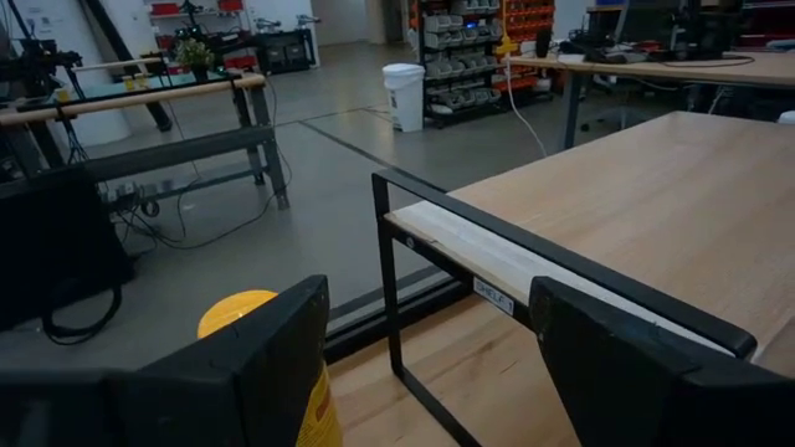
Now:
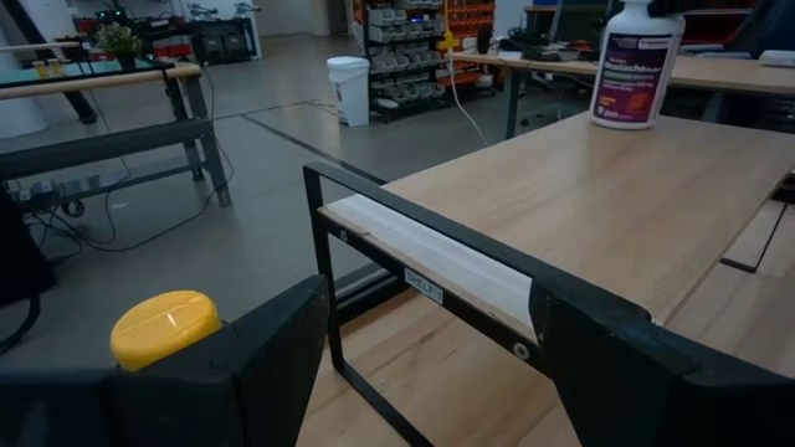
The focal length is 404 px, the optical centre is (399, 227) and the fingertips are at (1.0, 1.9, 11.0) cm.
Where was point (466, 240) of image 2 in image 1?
[539, 249]
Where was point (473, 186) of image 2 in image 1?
[542, 195]
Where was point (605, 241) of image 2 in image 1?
[689, 254]
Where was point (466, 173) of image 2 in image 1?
[533, 181]
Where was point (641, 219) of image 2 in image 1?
[729, 232]
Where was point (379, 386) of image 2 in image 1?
[438, 394]
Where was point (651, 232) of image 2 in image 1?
[742, 246]
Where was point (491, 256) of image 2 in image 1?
[565, 266]
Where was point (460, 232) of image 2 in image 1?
[532, 242]
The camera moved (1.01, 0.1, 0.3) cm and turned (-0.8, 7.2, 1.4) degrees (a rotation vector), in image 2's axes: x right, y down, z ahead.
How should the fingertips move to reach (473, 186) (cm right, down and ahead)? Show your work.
Same point in image 1: (542, 195)
Lens distortion: small, but the point shifts too little to triangulate reliably
Depth by eye ≈ 29.3 cm
Right of the camera = (x - centre x) × depth / focal length = (473 - 399) × 29.3 / 404 = 5.4 cm
Down from the camera = (y - centre y) × depth / focal length = (186 - 227) × 29.3 / 404 = -3.0 cm
From the fingertips = (right, down, depth) - fingertips = (5.4, -3.0, 29.3) - (1.0, 1.9, 11.0) = (4.4, -4.9, 18.3) cm
If I closed now, would that point be between the fingertips? no
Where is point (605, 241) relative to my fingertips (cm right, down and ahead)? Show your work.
Same point in image 1: (689, 254)
Lens distortion: small, but the point shifts too little to triangulate reliably
Depth by eye ≈ 22.1 cm
Right of the camera = (x - centre x) × depth / focal length = (605 - 399) × 22.1 / 404 = 11.3 cm
Down from the camera = (y - centre y) × depth / focal length = (241 - 227) × 22.1 / 404 = 0.8 cm
From the fingertips = (right, down, depth) - fingertips = (11.3, 0.8, 22.1) - (1.0, 1.9, 11.0) = (10.3, -1.1, 11.1) cm
If I closed now, would that point be between the fingertips? no
